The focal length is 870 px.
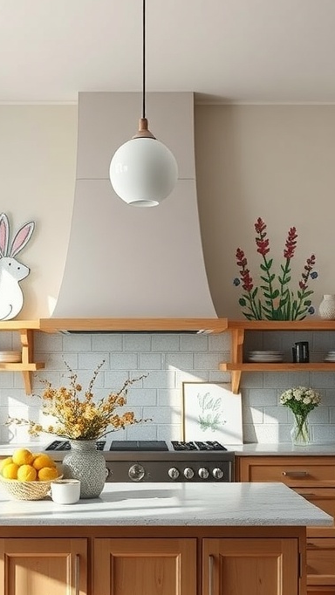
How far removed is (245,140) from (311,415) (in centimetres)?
186

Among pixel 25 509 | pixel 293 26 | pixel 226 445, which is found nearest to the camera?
pixel 25 509

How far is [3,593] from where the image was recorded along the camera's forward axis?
11.2ft

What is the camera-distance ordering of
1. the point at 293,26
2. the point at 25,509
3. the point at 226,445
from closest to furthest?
the point at 25,509
the point at 293,26
the point at 226,445

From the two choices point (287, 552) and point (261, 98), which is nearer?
point (287, 552)

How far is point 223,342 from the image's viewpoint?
5713 millimetres

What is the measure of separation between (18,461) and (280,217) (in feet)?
9.43

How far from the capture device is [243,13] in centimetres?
429

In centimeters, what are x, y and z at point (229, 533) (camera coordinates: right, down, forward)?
(25, 95, 348)

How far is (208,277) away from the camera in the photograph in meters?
5.75

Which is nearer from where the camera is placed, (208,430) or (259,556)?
(259,556)

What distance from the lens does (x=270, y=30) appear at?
4532 mm

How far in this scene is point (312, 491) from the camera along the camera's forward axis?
518 centimetres

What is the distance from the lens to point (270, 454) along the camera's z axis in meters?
5.15

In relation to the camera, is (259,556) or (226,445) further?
(226,445)

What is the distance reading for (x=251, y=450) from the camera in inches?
206

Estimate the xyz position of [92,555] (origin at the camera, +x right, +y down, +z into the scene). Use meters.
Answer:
(-0.30, 1.04, 3.46)

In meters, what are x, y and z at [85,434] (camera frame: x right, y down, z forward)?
(-0.35, 0.59, 3.70)

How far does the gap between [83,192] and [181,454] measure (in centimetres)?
174

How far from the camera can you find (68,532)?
3453 millimetres

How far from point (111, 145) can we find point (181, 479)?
2123 mm

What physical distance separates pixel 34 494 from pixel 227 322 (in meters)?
1.98

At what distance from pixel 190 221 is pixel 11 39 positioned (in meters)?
1.55
